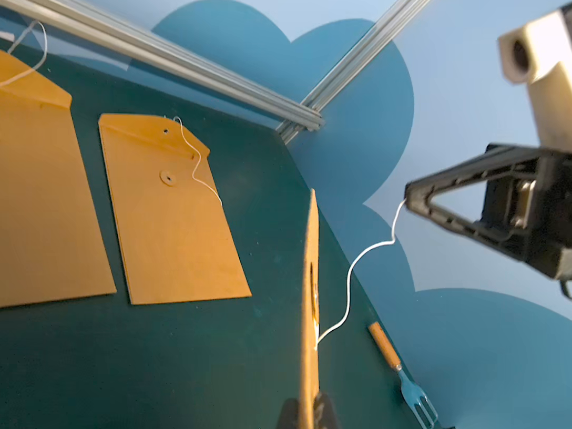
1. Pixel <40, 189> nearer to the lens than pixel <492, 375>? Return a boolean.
true
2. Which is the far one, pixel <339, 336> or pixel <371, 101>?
pixel <371, 101>
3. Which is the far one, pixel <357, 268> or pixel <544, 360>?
pixel <357, 268>
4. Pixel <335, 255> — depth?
28.2 in
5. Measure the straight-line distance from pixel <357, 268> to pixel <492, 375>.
12.2 in
